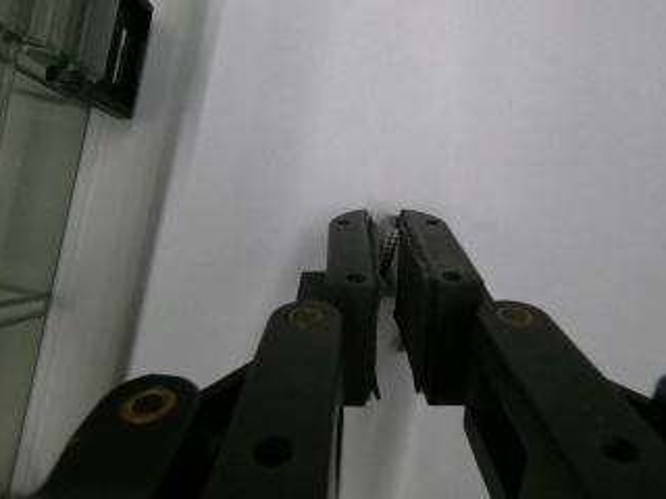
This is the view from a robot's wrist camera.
Seen from the camera, the point at (44, 273) lies at a depth of 4.3in.
Seen from the camera, the point at (263, 219) lies at a depth of 4.3in.
Seen from the camera, the point at (26, 109) lies at a depth of 4.3in.
Seen from the camera, the small screw near (390, 246) lies at a depth of 4.1in.
Seen from the camera, the point at (171, 175) lies at a depth of 4.3in.
Seen from the camera, the point at (513, 281) lies at a depth of 4.4in.
